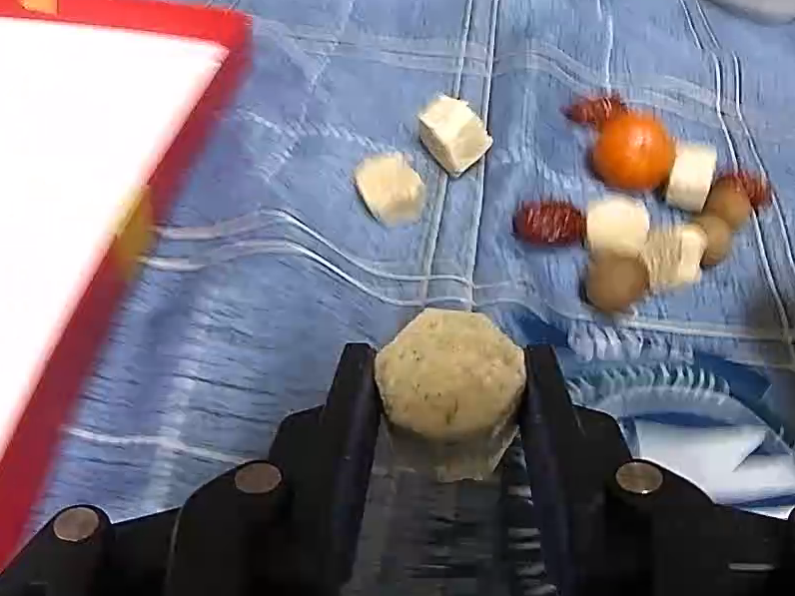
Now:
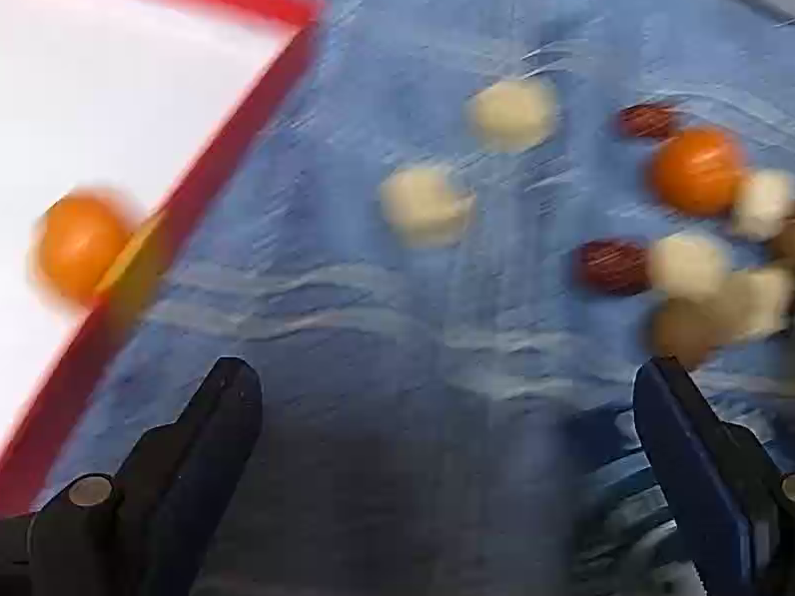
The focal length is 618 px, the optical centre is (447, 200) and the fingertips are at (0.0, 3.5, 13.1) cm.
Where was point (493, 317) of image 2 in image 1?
[448, 268]
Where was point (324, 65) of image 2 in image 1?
[314, 70]
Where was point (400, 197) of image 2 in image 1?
[373, 177]
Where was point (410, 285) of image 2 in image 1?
[380, 243]
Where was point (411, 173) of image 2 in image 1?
[383, 158]
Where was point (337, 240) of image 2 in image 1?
[321, 209]
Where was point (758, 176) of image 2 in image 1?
[693, 154]
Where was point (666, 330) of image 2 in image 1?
[599, 278]
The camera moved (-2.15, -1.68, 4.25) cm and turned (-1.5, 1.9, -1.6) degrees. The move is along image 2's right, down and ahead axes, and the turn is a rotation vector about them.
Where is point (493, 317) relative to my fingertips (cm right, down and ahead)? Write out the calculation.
In image 1: (448, 268)
Lens distortion: small
Without the rotation = (448, 268) rotated by (1.5, -1.9, 1.6) degrees = (426, 251)
Parallax in x = 426 - 493 = -67 px
Pixels from centre = 426 - 447 = -21 px
Depth = (focal length * move right - pixels from centre * move ahead) / parallax = (618 * (-2.15) - (-21) * 4.25) / (-67) = (-1328.7 - (-89.25)) / (-67) = -1239.45 / (-67) = 18.5 cm
Right of the camera = (x - centre x) * depth / focal length = (493 - 447) * 18.5 / 618 = 1.4 cm
Down from the camera = (y - centre y) * depth / focal length = (317 - 200) * 18.5 / 618 = 3.5 cm
From the fingertips = (right, down, depth) - fingertips = (1.4, 3.5, 18.5) - (0.0, 3.5, 13.1) = (1.4, 0.0, 5.4) cm
Between the fingers? no
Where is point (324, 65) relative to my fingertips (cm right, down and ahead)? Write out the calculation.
In image 1: (314, 70)
Lens distortion: small
Without the rotation = (314, 70) rotated by (1.5, -1.9, 1.6) degrees = (296, 48)
Parallax in x = 296 - 324 = -28 px
Pixels from centre = 296 - 447 = -151 px
Depth = (focal length * move right - pixels from centre * move ahead) / parallax = (618 * (-2.15) - (-151) * 4.25) / (-28) = (-1328.7 - (-641.75)) / (-28) = -686.95 / (-28) = 24.5 cm
Right of the camera: about -5.1 cm
Down from the camera: about -5.6 cm
From the fingertips = (right, down, depth) - fingertips = (-5.1, -5.6, 24.5) - (0.0, 3.5, 13.1) = (-5.1, -9.1, 11.4) cm
Between the fingers? no
